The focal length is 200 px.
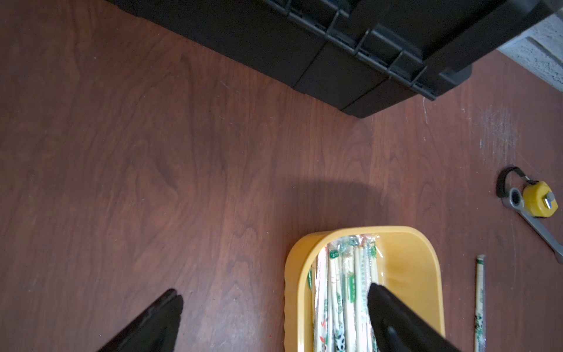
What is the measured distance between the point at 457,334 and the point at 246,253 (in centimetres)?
34.3

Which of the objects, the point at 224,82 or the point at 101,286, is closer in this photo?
the point at 101,286

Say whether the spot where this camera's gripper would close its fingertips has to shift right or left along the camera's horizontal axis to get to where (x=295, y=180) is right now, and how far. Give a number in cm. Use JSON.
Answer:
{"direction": "right", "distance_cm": 2.1}

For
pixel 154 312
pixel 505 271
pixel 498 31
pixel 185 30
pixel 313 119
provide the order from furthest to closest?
1. pixel 505 271
2. pixel 313 119
3. pixel 185 30
4. pixel 498 31
5. pixel 154 312

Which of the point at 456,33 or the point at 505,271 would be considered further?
the point at 505,271

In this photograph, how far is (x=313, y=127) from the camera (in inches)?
9.77

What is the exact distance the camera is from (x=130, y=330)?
0.06m

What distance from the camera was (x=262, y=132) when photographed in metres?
0.23

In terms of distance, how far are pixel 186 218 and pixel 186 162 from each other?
52 millimetres

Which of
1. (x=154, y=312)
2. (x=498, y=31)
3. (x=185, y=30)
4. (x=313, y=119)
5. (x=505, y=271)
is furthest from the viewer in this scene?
(x=505, y=271)

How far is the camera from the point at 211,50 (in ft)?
0.71

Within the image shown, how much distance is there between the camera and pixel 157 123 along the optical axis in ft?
0.64

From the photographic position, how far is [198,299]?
0.631ft

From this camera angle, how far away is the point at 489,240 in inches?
13.14

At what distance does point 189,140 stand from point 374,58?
180mm

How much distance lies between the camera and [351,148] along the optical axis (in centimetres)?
26.3

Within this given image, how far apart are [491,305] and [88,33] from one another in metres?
0.63

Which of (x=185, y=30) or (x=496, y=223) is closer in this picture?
(x=185, y=30)

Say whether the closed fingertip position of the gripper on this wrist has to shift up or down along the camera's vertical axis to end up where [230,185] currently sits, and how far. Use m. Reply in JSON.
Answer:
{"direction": "up", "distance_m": 0.044}

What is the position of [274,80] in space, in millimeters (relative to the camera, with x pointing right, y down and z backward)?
(-4, -110, -237)

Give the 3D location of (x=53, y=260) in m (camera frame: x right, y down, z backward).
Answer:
(-0.185, 0.063, -0.162)

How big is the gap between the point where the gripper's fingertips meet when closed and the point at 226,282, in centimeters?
12.8

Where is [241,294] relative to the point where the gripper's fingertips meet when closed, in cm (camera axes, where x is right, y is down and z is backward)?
(-3.8, 6.2, -11.0)

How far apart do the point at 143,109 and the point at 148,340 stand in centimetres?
19.1

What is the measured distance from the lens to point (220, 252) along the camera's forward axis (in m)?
0.20

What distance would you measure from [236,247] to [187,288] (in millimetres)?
56

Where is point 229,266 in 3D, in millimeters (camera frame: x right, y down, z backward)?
(-50, 85, -204)
